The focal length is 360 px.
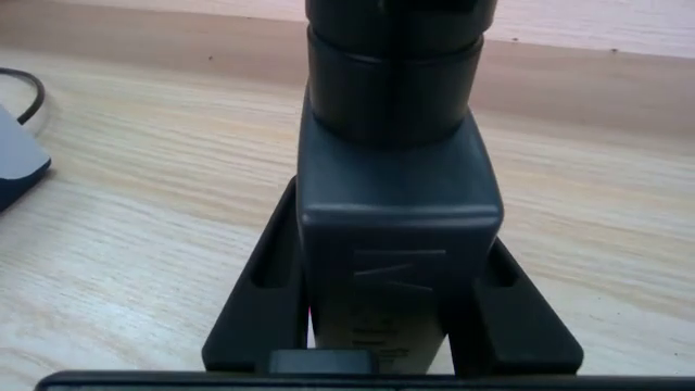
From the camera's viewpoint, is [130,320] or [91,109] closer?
[130,320]

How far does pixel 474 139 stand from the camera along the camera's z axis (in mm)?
74

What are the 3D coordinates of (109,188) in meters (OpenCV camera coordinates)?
(-0.149, -0.004, 0.221)

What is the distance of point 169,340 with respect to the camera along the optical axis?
0.152 m

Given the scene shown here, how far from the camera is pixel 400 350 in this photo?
0.312 feet

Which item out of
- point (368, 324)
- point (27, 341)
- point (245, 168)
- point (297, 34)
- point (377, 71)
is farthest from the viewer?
point (297, 34)

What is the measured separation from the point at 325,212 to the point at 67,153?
0.885 feet

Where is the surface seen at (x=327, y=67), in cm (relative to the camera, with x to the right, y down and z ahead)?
(-0.3, -2.3, 6.3)

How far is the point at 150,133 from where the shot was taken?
26.5cm

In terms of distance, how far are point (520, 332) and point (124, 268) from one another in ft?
0.600

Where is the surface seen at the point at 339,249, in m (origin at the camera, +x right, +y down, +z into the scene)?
(-0.001, 0.010, 0.066)

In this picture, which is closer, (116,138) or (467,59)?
(467,59)

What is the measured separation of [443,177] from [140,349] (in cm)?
15.1

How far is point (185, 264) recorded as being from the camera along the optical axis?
18.1 centimetres

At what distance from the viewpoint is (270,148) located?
254 millimetres

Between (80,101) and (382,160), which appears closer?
(382,160)

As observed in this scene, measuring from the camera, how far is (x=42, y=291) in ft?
0.549

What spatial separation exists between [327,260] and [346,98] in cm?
3.1

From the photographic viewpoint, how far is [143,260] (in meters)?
0.182

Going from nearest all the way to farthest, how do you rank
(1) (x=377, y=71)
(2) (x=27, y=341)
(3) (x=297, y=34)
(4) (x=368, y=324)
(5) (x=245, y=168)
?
(1) (x=377, y=71)
(4) (x=368, y=324)
(2) (x=27, y=341)
(5) (x=245, y=168)
(3) (x=297, y=34)

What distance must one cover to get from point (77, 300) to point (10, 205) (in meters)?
0.098

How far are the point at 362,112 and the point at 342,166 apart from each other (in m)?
0.011

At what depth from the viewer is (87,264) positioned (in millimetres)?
179
